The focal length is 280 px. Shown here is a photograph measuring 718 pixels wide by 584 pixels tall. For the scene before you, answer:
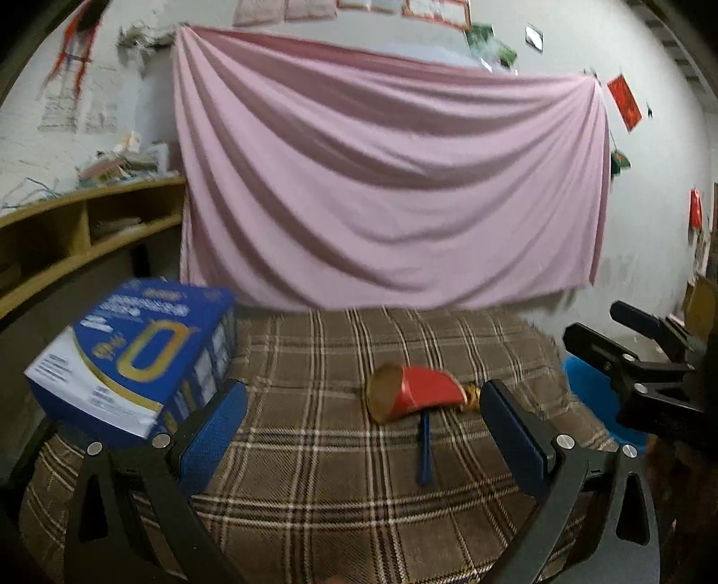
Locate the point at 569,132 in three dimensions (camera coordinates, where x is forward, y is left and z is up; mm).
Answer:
(779, -928, 758)

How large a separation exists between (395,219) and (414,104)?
1.370ft

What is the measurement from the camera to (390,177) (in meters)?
0.85

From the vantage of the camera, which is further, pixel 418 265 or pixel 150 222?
pixel 418 265

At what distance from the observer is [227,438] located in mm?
80

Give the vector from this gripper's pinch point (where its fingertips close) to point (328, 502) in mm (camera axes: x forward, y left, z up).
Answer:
(13, 20, -94)

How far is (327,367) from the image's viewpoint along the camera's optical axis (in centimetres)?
28.3

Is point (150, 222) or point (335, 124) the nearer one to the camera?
point (150, 222)

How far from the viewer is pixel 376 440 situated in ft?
0.65

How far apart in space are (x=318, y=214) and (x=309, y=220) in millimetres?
35

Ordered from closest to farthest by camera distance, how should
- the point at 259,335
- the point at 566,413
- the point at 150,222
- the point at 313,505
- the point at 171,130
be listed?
the point at 313,505 → the point at 566,413 → the point at 259,335 → the point at 150,222 → the point at 171,130

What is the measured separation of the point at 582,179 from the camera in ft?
2.78

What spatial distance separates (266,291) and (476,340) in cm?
74.8

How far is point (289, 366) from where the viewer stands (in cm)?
27.7

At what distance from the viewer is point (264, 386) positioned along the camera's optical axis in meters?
0.24

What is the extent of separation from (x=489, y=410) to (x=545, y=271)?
47.60 inches

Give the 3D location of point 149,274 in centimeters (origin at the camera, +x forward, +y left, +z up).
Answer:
(93.0, 91.2, 12.2)

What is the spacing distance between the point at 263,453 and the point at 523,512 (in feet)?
0.64

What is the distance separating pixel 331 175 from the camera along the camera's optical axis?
32.81 inches

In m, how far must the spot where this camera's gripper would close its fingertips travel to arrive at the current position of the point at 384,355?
0.18

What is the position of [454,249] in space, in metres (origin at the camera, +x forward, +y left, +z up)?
(0.965, -0.345, 0.195)

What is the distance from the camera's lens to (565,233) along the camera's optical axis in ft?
3.11

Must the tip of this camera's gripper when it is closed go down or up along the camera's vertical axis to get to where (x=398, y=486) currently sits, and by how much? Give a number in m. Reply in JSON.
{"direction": "down", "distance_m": 0.091}

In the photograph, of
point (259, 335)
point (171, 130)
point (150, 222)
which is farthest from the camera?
point (171, 130)

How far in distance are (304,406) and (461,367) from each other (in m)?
0.17

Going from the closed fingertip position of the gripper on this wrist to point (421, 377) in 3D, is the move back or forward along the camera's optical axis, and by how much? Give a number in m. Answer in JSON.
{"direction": "forward", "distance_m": 0.087}

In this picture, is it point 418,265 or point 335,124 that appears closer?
point 335,124
